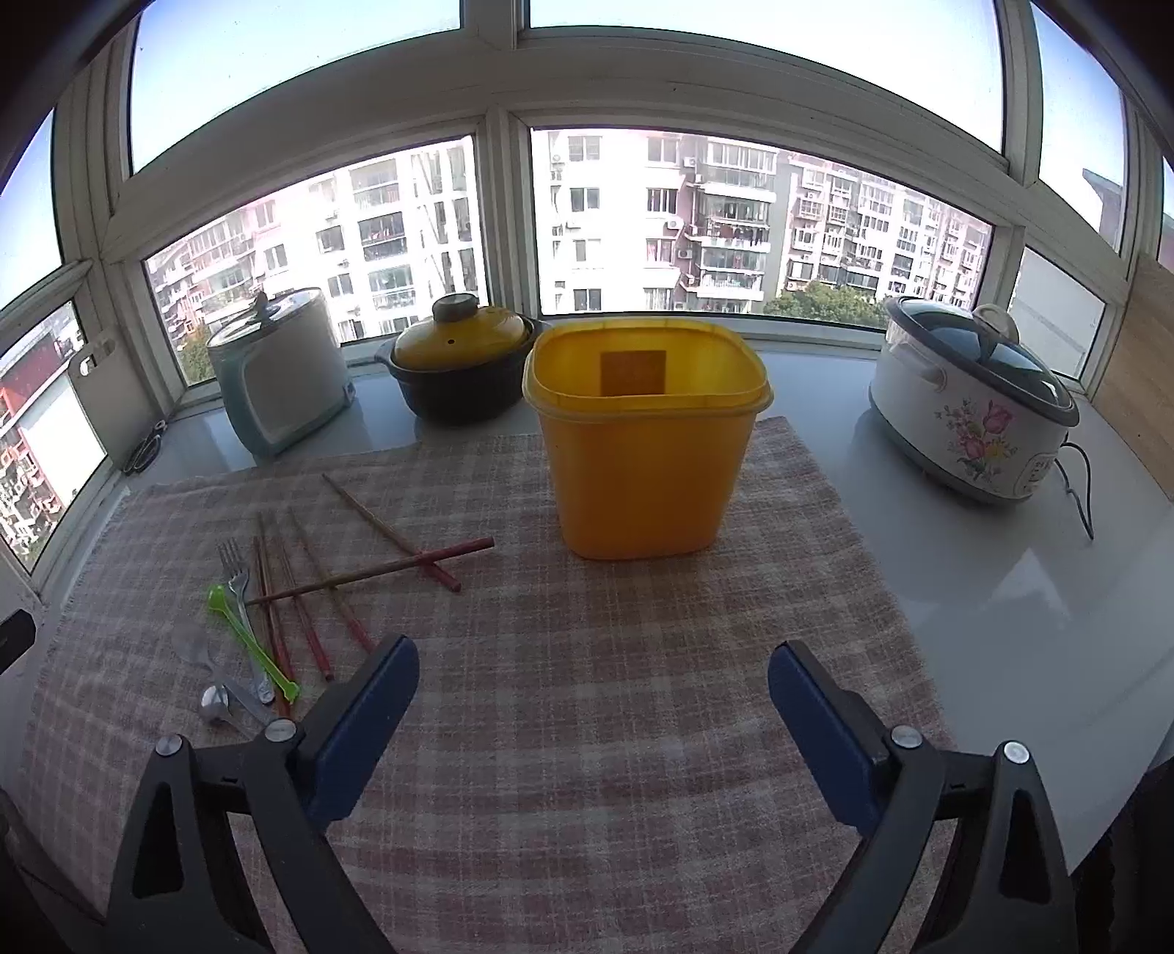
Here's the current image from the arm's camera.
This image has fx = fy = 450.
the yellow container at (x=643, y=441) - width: 4.8 inches
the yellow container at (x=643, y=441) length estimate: 6.8 inches
